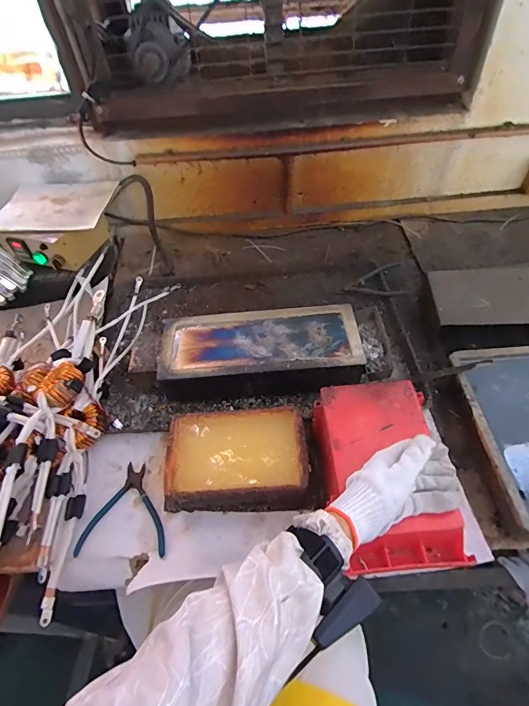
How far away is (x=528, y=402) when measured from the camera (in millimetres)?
617

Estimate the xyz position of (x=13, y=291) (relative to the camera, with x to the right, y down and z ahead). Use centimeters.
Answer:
(-55.3, -13.4, 87.0)

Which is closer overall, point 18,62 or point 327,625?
point 327,625

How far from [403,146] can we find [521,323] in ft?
1.706

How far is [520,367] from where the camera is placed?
2.132 feet

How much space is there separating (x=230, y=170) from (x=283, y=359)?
56.6 cm

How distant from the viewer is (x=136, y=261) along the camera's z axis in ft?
3.488

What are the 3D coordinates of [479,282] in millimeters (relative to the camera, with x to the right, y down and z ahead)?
(423, -139, 778)

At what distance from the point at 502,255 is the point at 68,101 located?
1093 millimetres

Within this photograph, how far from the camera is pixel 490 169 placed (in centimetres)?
99.8

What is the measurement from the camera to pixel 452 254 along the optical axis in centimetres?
97.4

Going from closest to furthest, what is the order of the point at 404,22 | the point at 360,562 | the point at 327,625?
the point at 327,625, the point at 360,562, the point at 404,22

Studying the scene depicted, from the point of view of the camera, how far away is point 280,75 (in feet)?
2.784

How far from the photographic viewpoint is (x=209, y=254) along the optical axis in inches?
40.37

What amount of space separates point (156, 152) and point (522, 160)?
2.954ft

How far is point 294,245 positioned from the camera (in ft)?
3.332

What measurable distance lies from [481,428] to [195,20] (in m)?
0.953

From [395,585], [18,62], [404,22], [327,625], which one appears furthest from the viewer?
[395,585]

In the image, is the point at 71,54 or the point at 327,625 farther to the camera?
the point at 71,54

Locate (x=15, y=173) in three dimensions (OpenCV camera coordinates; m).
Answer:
(-0.638, -0.460, 1.014)

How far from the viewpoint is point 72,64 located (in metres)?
0.833

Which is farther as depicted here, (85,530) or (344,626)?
(85,530)

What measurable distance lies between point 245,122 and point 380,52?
313mm
